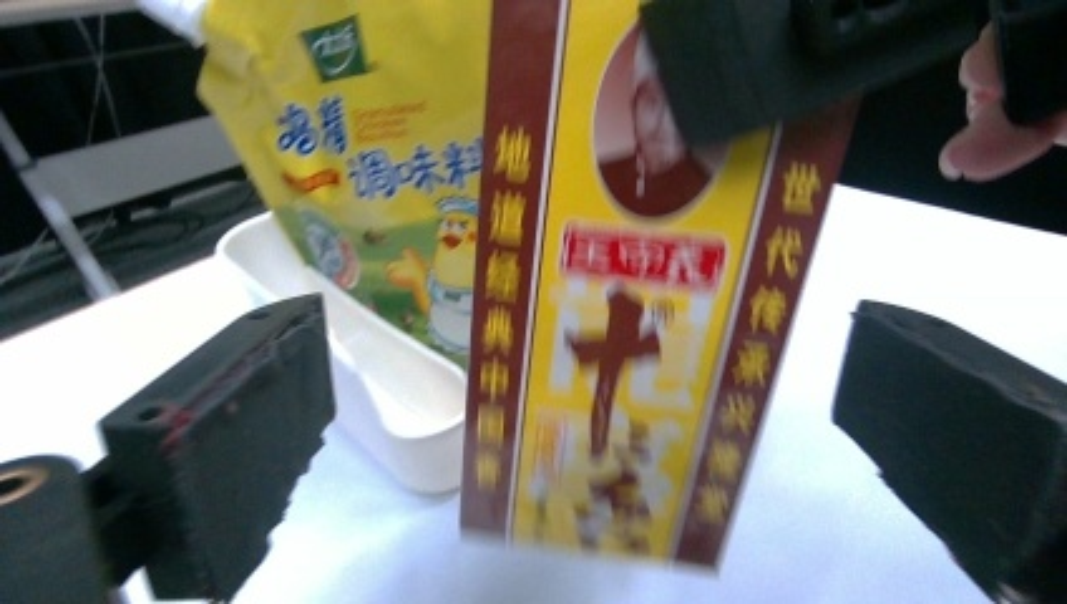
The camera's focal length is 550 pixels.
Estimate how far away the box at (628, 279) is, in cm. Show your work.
Real span ≈ 6.2 cm
Edges: (477, 260), (796, 301)
Span in pixels = √((796 - 477)² + (301 - 260)²) = 322 px
Distance = focal length · real span / span in pixels = 550 · 6.2 / 322 = 10.6 cm
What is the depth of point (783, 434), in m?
0.260
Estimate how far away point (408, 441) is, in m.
0.204
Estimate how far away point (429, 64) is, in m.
0.185
